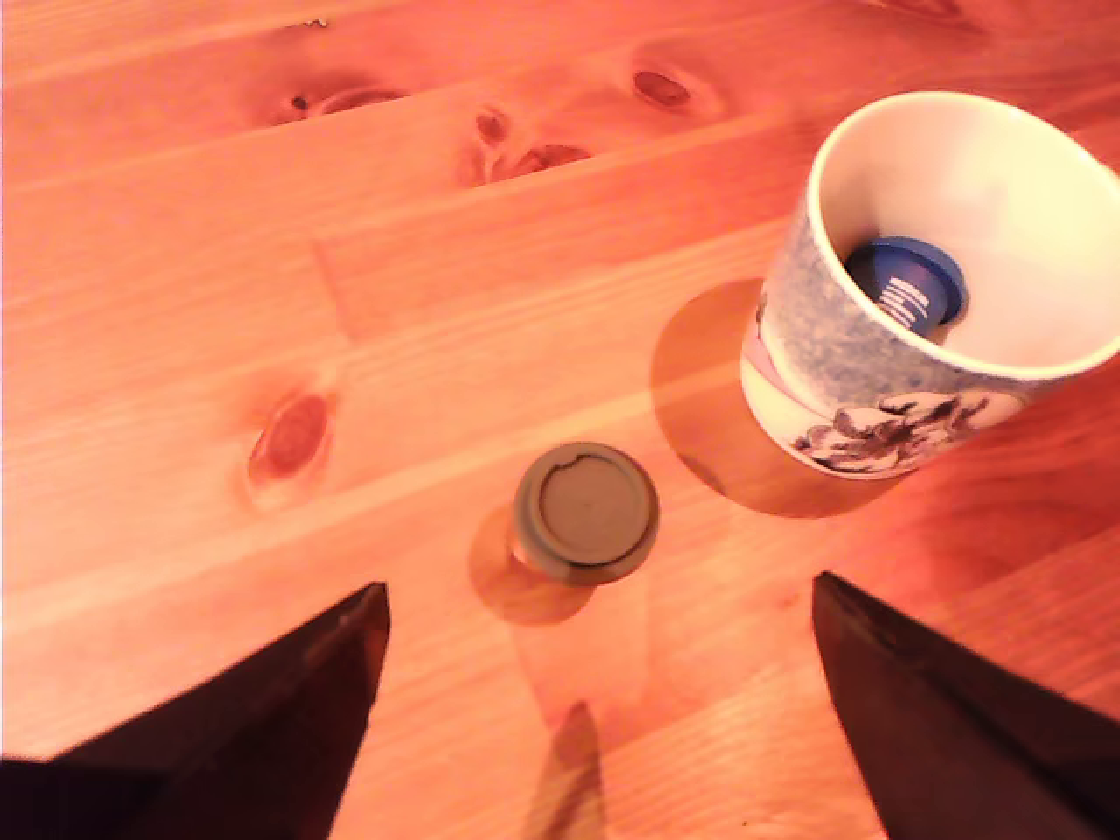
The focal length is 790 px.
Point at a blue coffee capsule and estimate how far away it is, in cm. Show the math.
Location: (903, 272)
Opposite edges: (873, 240), (953, 320)
Apparent span = sqrt((953 - 873)**2 + (320 - 240)**2) = 113 px
True span ~ 3.4 cm
Distance = focal length * true span / apparent span = 790 * 3.4 / 113 = 23.8 cm
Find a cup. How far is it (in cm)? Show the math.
Location: (963, 174)
Opposite edges: (875, 479), (1024, 112)
Apparent span = sqrt((1024 - 875)**2 + (479 - 112)**2) = 396 px
True span ~ 10.4 cm
Distance = focal length * true span / apparent span = 790 * 10.4 / 396 = 20.7 cm
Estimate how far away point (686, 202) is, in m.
0.284
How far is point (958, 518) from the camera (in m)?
0.243
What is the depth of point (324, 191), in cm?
27.2
